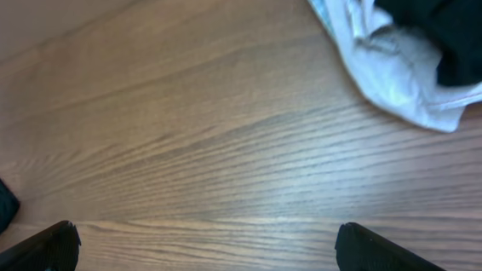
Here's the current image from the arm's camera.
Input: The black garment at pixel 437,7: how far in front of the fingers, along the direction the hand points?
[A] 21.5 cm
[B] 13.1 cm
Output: B
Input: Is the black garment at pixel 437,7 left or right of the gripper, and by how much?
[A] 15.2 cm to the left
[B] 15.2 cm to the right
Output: B
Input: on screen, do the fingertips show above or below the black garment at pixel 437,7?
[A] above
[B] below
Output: B
